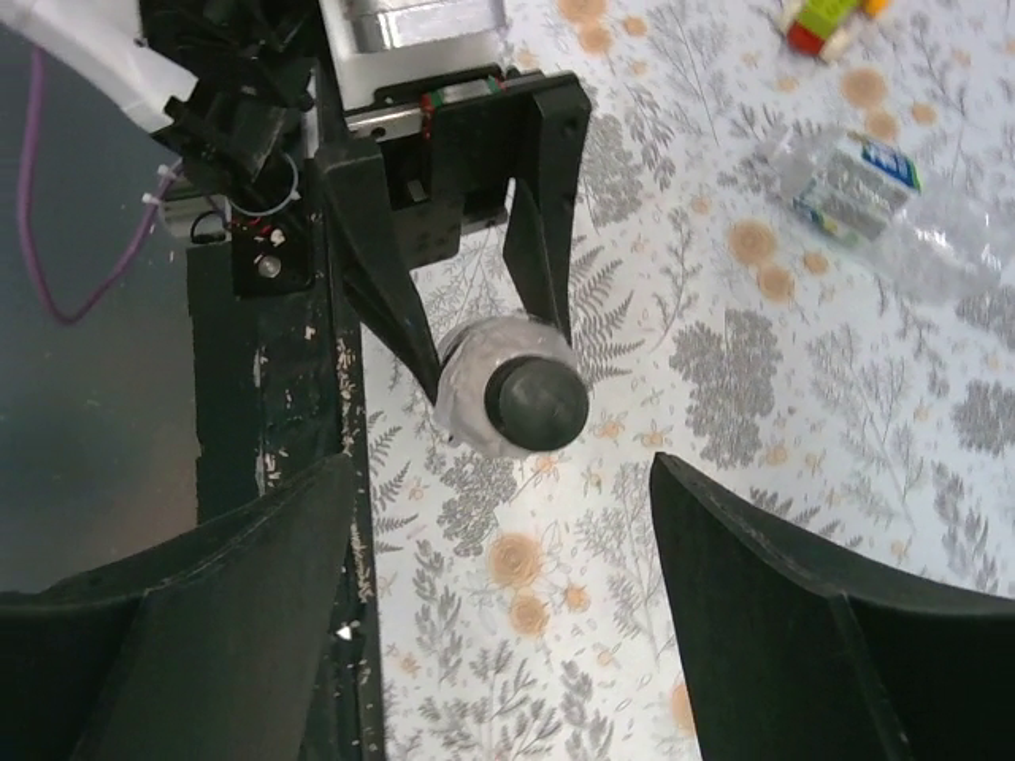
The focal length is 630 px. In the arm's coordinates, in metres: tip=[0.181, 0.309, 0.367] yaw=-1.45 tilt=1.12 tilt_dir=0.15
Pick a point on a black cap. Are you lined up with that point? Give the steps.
Black cap: pixel (536, 397)
Spot straight below the gripper: (532, 520)
Error right in the image ≈ 0.008 m
Error up in the image ≈ 0.025 m
Image right, in the arm's axes = (cos(yaw), sin(yaw)) = (cos(-1.45), sin(-1.45)) = (0.121, -0.993)
Image up, in the arm's axes = (-sin(yaw), cos(yaw)) = (0.993, 0.121)
Move = error right × image right + error up × image up = 0.008 × (0.121, -0.993) + 0.025 × (0.993, 0.121) = (0.026, -0.005) m
Target = tip + move = (0.181, 0.309) + (0.026, -0.005) = (0.207, 0.304) m
Distance to move = √(0.026² + (-0.005)²) = 0.026 m
Lined up (within 0.02 m)? 0.026 ≥ 0.02, so no
